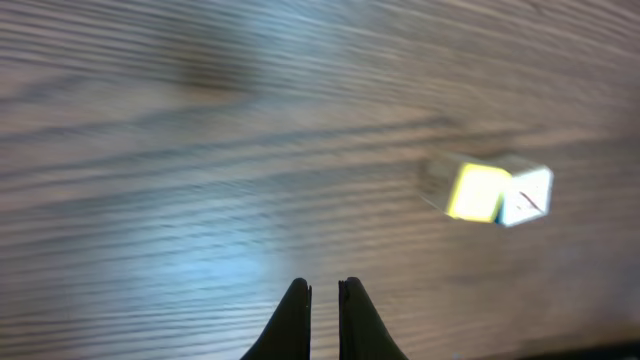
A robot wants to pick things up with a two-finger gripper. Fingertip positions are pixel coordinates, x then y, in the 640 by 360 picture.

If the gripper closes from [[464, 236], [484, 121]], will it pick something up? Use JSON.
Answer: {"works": true}

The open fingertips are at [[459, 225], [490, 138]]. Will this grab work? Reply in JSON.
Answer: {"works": true}

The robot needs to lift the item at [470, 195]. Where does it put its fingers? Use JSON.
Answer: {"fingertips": [[463, 223], [486, 139]]}

